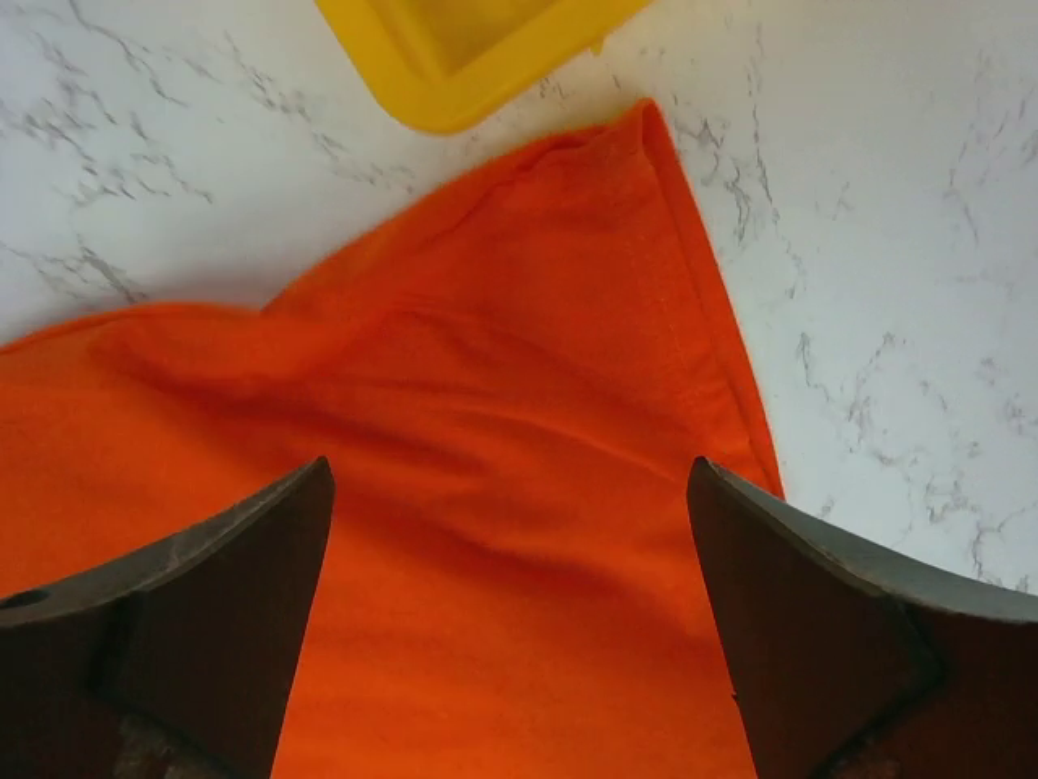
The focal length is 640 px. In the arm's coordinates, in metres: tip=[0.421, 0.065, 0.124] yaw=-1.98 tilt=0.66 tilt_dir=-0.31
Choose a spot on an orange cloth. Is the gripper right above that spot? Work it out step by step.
Orange cloth: pixel (510, 369)
Spot straight below the gripper: (530, 391)
Offset right in the image ≈ -0.008 m
Offset up in the image ≈ 0.009 m
Image right, in the arm's axes = (cos(yaw), sin(yaw)) = (cos(-1.98), sin(-1.98)) = (-0.398, -0.917)
Image up, in the arm's axes = (-sin(yaw), cos(yaw)) = (0.917, -0.398)
Move = offset right · image right + offset up · image up = -0.008 · (-0.398, -0.917) + 0.009 · (0.917, -0.398) = (0.011, 0.004) m
Goal = tip + move = (0.421, 0.065) + (0.011, 0.004) = (0.432, 0.069) m
Distance to move = √(0.011² + 0.004²) = 0.012 m
Lined up (within 0.02 m)? 0.012 < 0.02, so yes
